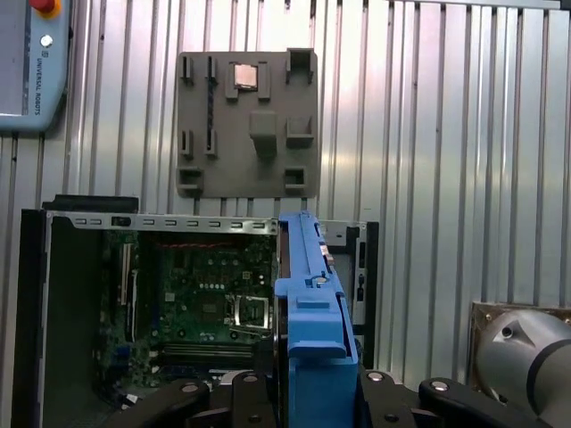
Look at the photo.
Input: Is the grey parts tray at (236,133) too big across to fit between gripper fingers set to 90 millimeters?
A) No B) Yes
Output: B
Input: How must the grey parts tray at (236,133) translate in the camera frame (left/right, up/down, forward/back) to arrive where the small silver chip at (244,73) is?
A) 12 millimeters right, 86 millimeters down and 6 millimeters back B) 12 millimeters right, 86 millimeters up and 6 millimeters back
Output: B
